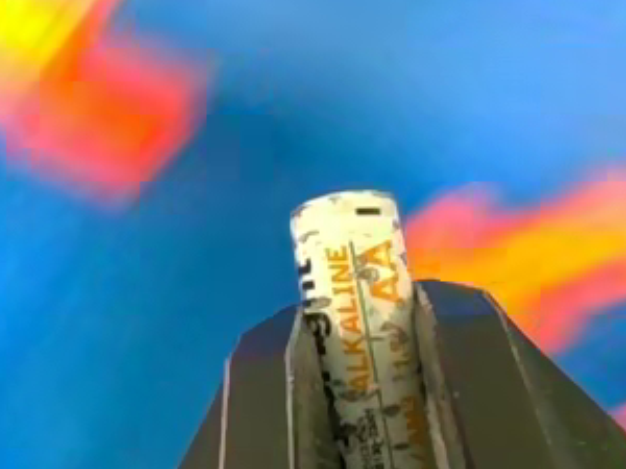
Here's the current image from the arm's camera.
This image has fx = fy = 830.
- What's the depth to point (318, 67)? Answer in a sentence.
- From the lens, point (318, 67) is about 16.5 cm away.
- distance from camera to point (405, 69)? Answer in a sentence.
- From the lens, point (405, 69) is about 16.4 cm away.
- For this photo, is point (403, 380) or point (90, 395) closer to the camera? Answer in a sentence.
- From the camera's viewpoint, the closer of point (403, 380) and point (90, 395) is point (403, 380).
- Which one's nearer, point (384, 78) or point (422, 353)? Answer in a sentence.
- Looking at point (384, 78) and point (422, 353), what sits nearer the lens is point (422, 353).
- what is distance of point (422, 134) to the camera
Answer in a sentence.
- The image puts point (422, 134) at a depth of 15.9 cm.
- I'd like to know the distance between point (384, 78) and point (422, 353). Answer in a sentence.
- distance from point (384, 78) to point (422, 353) is roughly 8.8 cm
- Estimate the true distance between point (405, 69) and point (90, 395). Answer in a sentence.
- Point (405, 69) and point (90, 395) are 8.6 cm apart.
